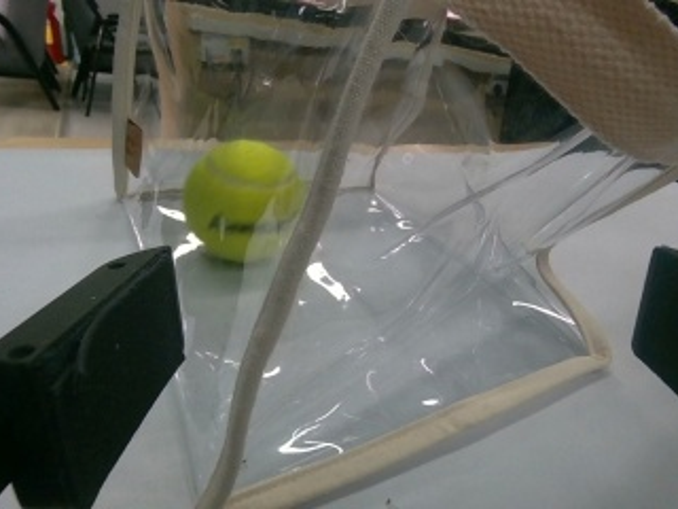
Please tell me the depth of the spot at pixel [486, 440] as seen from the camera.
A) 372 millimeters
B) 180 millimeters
B
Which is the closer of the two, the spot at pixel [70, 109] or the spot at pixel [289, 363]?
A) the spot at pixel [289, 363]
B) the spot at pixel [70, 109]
A
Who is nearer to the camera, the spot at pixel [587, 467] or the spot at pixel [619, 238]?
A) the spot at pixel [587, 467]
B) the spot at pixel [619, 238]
A
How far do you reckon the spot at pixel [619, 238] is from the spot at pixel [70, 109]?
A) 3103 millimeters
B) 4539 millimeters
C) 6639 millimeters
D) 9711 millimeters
A
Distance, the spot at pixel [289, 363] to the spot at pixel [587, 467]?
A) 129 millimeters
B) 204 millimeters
A
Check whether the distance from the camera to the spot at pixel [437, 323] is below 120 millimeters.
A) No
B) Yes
A
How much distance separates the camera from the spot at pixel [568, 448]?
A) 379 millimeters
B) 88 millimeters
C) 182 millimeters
C
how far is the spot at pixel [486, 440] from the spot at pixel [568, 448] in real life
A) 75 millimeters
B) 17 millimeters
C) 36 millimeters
C
